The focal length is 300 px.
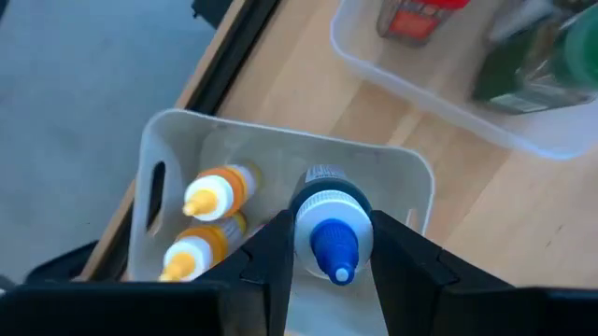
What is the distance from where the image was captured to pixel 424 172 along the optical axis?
0.634 ft

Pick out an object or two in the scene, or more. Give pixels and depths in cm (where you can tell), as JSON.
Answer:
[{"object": "blue-capped bottle", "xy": [327, 224], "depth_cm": 9.5}, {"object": "clear bin", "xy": [154, 140]}]

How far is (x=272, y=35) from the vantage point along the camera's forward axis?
10.57 inches

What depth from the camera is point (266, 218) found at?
283 millimetres

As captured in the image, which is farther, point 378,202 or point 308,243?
point 378,202

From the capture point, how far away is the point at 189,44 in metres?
1.106

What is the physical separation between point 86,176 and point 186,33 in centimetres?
69.1

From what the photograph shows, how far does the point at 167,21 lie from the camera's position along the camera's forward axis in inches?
43.57

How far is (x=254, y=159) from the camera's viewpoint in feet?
0.914

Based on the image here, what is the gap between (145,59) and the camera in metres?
1.129

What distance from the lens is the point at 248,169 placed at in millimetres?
251

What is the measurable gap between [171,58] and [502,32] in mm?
1127

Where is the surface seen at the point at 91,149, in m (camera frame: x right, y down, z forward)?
(-0.836, -0.084, 1.189)

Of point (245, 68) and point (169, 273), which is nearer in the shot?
point (169, 273)

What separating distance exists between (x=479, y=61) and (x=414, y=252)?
9.80 inches

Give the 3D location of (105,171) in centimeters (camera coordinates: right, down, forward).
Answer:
(-78.0, 0.1, 119.0)

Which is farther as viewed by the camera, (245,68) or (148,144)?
(245,68)

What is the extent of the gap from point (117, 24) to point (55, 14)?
25.7cm
